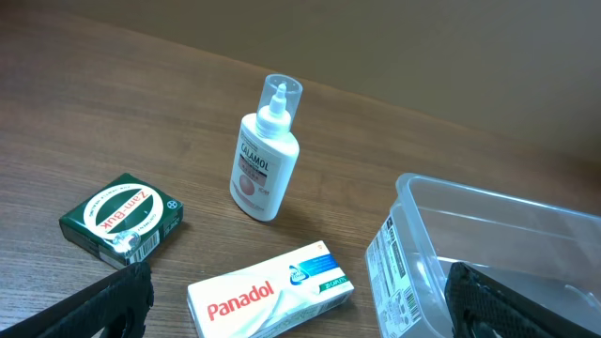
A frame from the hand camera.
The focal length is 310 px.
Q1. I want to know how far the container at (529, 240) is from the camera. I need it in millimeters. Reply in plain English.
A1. The container at (529, 240) sits 295 mm from the camera.

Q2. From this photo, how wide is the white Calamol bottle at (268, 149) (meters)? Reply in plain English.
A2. The white Calamol bottle at (268, 149) has a width of 0.056 m.

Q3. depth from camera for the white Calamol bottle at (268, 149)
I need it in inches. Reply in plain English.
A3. In camera coordinates, the white Calamol bottle at (268, 149) has a depth of 9.8 in.

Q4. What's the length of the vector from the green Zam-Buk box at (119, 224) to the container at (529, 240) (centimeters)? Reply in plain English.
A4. Taking depth into account, the green Zam-Buk box at (119, 224) and the container at (529, 240) are 36.7 cm apart.

